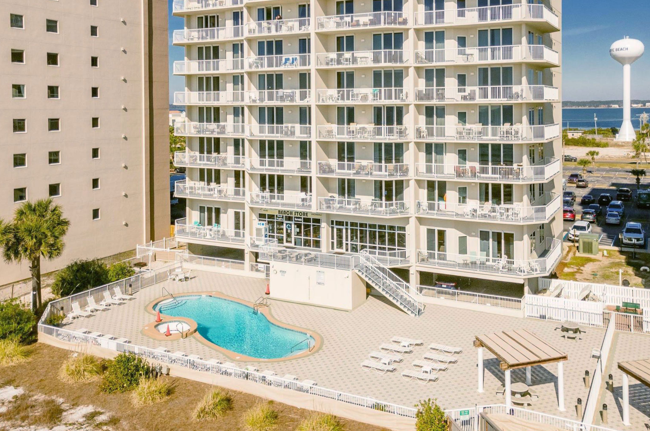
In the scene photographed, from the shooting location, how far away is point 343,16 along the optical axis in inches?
1436

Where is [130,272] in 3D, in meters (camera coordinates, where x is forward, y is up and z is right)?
(38.14, -3.57, -12.25)

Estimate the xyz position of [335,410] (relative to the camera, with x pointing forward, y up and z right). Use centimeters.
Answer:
(2213, -709, 39)

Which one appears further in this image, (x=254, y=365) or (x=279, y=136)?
(x=279, y=136)

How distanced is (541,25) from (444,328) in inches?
698

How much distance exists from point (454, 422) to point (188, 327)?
53.3 feet

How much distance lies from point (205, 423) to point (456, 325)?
14.5 metres

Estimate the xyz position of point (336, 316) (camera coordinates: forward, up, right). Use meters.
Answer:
(33.07, -5.48, 0.61)

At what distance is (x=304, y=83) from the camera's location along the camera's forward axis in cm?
3864

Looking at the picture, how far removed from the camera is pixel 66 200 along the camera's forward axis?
39729mm

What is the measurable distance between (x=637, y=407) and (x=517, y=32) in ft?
66.6

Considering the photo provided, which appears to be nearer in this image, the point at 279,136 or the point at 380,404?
the point at 380,404

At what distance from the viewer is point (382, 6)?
3586cm

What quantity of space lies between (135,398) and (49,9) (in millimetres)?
26583

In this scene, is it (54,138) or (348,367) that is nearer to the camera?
(348,367)

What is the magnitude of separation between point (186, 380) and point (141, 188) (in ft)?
76.1

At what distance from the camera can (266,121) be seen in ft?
131

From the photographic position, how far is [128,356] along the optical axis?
24.9 metres

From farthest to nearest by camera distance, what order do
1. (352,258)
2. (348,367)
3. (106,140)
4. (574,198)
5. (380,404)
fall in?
(574,198) → (106,140) → (352,258) → (348,367) → (380,404)

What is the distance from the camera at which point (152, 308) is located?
33.9 m

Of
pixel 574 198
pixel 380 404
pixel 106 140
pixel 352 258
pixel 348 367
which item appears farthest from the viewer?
pixel 574 198

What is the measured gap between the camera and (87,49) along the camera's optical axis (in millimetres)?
40450

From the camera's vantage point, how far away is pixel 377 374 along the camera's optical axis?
25.5m
